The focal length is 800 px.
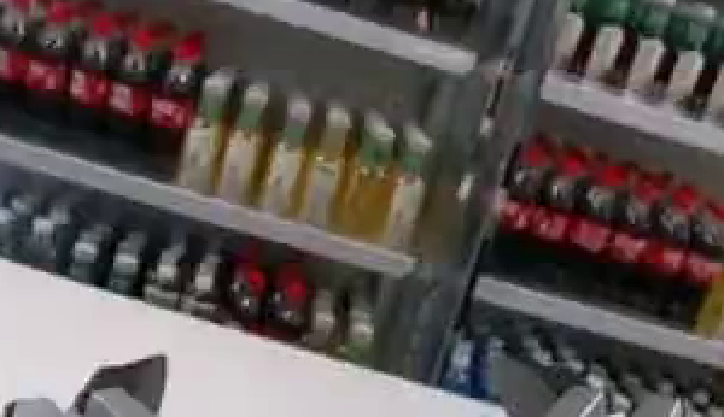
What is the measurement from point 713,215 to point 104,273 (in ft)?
3.546

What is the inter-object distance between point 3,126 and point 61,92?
113mm

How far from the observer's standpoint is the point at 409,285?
4.632 ft

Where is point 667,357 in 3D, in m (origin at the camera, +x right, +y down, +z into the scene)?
(0.622, 0.306, 1.709)

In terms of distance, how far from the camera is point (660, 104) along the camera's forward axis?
1443mm

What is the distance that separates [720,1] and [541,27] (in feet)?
1.916

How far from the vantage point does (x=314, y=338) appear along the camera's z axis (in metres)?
1.402

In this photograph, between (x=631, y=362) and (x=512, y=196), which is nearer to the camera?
(x=512, y=196)

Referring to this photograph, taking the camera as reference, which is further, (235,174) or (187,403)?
(235,174)

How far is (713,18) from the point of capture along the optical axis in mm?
1444

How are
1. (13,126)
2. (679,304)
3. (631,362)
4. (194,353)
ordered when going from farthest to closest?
(631,362)
(679,304)
(13,126)
(194,353)

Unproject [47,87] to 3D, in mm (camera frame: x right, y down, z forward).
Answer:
(-528, -201, 1284)

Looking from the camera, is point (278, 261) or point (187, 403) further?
point (278, 261)

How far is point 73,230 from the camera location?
4.643ft

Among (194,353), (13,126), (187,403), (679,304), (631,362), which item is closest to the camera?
(187,403)

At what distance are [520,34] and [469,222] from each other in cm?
30.9

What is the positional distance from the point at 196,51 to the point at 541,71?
57.7 cm

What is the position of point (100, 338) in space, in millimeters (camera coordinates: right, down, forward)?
(-186, 92, 553)

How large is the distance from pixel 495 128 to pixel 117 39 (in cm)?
64.6

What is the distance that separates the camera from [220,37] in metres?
1.582

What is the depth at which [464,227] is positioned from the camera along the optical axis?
130.4cm

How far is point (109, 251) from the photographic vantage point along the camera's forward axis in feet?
4.682

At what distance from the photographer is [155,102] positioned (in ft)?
4.321
